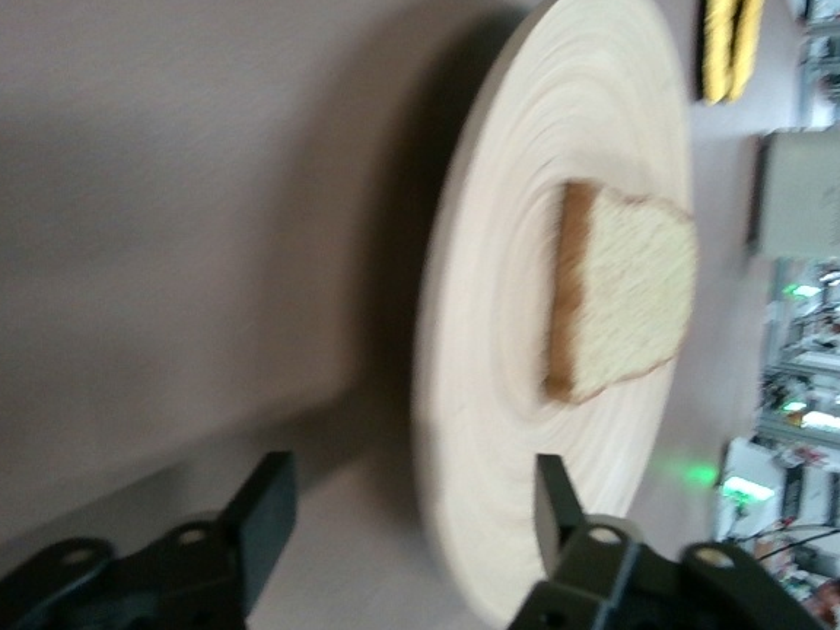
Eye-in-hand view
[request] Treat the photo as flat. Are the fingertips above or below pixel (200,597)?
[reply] Above
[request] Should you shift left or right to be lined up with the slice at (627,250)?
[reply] Right
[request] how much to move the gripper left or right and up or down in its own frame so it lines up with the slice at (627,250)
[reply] 111 mm right / 69 mm up
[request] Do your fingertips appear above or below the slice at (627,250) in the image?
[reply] Below
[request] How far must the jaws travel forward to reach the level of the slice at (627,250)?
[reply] 161 mm
